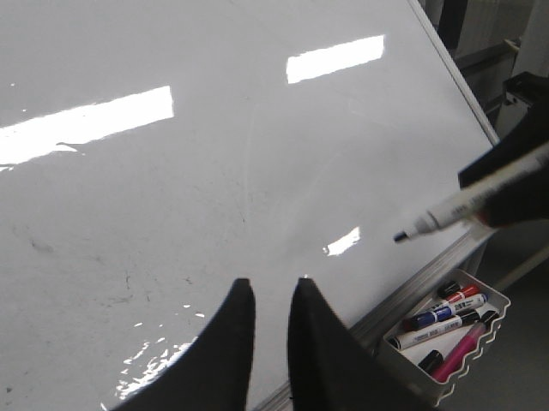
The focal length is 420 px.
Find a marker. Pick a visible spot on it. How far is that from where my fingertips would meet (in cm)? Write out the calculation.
Where the fingertips would meet: pixel (273, 308), depth ≈ 11.6 cm
Marker: pixel (460, 205), depth ≈ 23.7 cm
Forward = object depth - fingertip depth = 23.7 - 11.6 = 12.1 cm
Right of the fingertips ≈ 10.3 cm
Down from the fingertips ≈ -2.3 cm
Distance = √(forward² + right² + down²) = √(12.1² + 10.3² + (-2.3)²) = 16.1 cm
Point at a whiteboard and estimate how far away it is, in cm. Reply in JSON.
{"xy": [176, 166], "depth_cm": 28.4}
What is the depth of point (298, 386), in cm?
10.2
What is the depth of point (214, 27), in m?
0.343
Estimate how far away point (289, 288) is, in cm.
29.9
